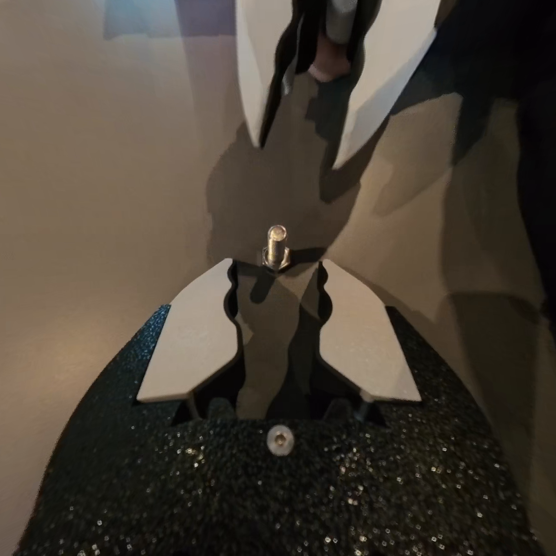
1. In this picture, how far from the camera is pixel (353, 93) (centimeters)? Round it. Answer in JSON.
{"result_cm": 9}
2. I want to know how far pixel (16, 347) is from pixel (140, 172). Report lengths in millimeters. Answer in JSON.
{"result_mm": 128}
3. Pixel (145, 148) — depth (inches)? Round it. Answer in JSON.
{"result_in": 7}
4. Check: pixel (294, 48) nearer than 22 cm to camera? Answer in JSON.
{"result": true}
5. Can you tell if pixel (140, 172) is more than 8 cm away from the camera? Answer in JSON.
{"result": true}
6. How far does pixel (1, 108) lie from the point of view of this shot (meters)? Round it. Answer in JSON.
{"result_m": 0.17}
